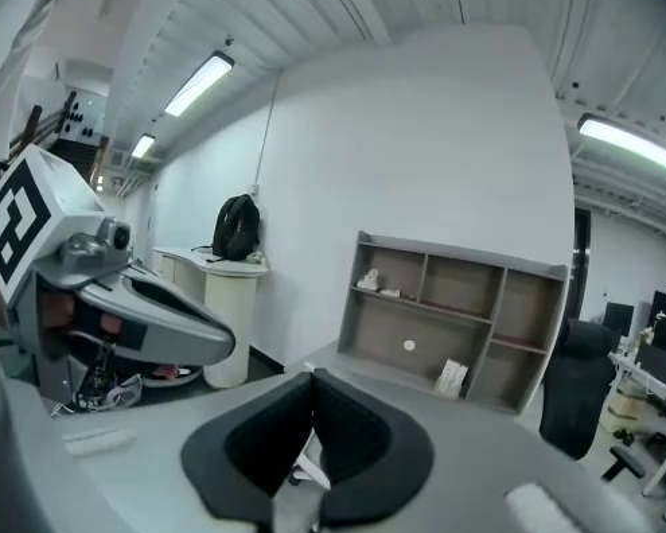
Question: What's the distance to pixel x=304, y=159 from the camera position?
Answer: Roughly 1.28 metres.

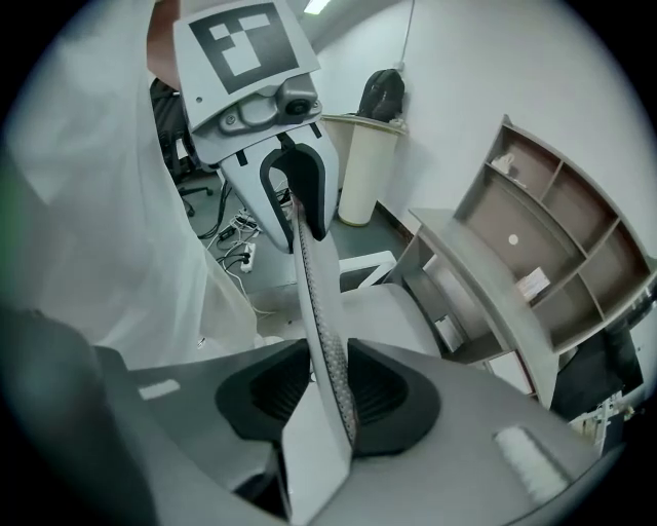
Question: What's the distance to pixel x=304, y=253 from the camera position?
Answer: Roughly 0.13 metres.

